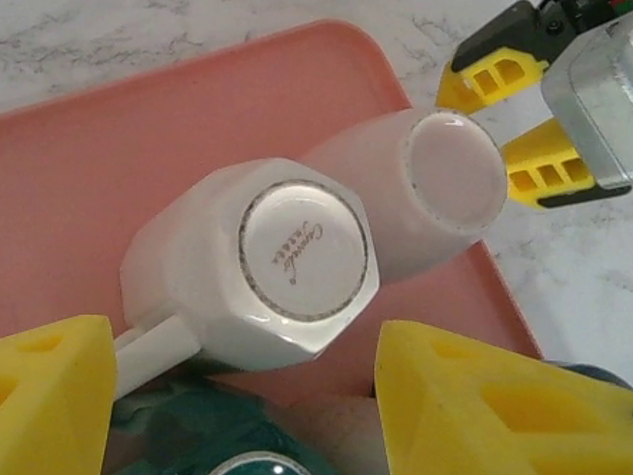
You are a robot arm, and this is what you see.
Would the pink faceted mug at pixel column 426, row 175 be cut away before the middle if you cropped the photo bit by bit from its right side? yes
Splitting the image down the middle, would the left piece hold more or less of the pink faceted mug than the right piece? less
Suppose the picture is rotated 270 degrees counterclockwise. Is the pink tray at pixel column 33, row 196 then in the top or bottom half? top
